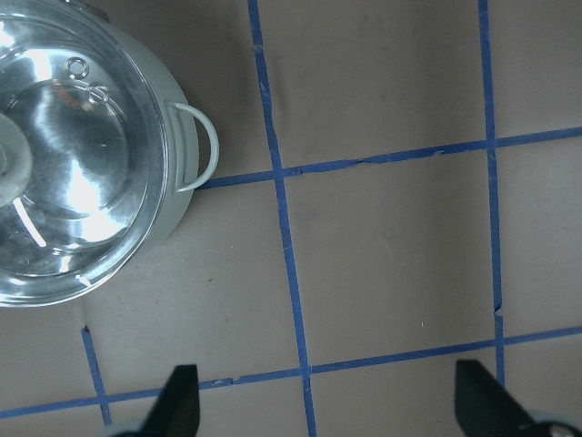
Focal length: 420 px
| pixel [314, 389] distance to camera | 51 centimeters |
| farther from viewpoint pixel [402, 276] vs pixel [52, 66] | pixel [402, 276] |
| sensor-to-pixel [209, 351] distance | 50 centimeters |
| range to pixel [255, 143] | 45 centimeters |
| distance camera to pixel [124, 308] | 48 centimeters |
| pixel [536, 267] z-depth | 49 centimeters |
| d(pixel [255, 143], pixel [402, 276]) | 22 centimeters |
